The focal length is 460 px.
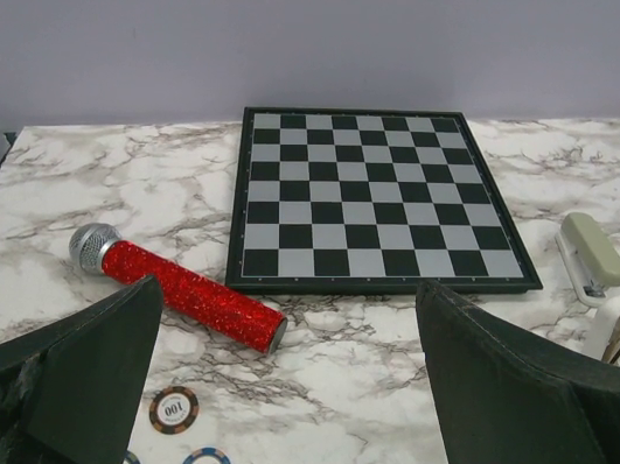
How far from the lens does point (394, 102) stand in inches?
26.34

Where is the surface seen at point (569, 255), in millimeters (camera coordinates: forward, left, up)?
(500, -284, -26)

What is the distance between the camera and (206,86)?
0.628 m

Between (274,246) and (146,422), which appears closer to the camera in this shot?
(146,422)

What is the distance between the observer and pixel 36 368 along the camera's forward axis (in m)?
0.081

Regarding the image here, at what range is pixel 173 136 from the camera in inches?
24.83

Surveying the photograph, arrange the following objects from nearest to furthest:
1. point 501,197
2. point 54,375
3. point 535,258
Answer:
1. point 54,375
2. point 535,258
3. point 501,197

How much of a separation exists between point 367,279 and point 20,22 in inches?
20.35

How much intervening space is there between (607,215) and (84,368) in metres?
0.630

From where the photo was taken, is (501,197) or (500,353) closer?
(500,353)

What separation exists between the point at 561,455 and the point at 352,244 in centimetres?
41.8

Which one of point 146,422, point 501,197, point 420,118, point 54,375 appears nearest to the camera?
point 54,375

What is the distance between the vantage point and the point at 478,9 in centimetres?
58.5

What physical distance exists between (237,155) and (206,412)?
343mm

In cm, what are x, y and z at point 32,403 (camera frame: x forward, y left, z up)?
(7.9, 4.9, -3.0)

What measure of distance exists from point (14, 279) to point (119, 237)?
118mm

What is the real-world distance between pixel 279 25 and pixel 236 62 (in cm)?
7.6

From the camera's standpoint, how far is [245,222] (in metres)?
0.497

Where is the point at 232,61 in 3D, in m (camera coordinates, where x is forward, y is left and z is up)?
(0.607, 0.103, 0.227)

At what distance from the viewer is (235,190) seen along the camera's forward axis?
1.741 feet

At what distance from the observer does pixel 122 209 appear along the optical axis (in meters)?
0.531

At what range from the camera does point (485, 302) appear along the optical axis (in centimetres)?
46.5
